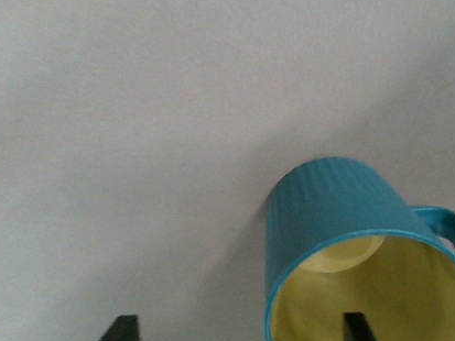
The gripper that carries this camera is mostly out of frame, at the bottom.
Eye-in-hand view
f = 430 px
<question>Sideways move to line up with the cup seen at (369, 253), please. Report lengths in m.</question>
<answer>Right: 0.068 m.</answer>
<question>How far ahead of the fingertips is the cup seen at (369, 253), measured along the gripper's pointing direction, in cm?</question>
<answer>8.1 cm.</answer>
